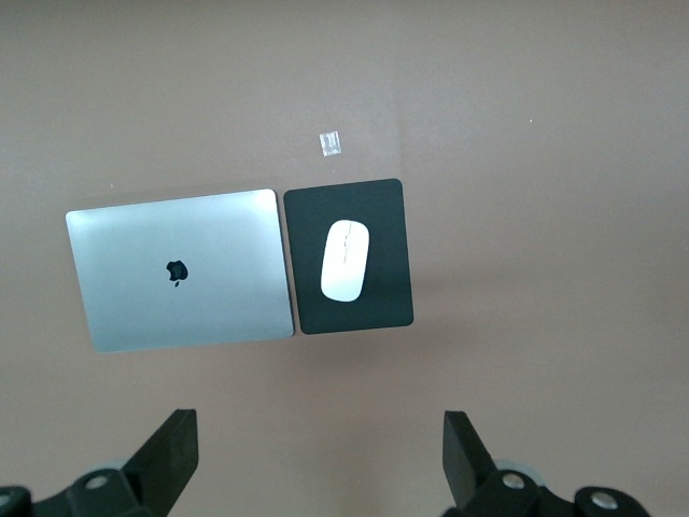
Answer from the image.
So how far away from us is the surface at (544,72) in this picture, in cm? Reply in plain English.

The surface at (544,72) sits 53.2 cm from the camera.

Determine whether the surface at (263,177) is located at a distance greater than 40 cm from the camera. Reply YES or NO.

YES

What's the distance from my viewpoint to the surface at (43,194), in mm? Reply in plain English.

From the viewpoint of this photo, the surface at (43,194) is 591 mm away.

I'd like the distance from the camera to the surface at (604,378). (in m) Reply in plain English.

Seen from the camera, the surface at (604,378) lies at a depth of 0.597 m.

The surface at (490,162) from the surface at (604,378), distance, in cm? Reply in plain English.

The straight-line distance between the surface at (490,162) and the surface at (604,378) is 35.3 cm.

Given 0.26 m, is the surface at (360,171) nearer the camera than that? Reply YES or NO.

NO

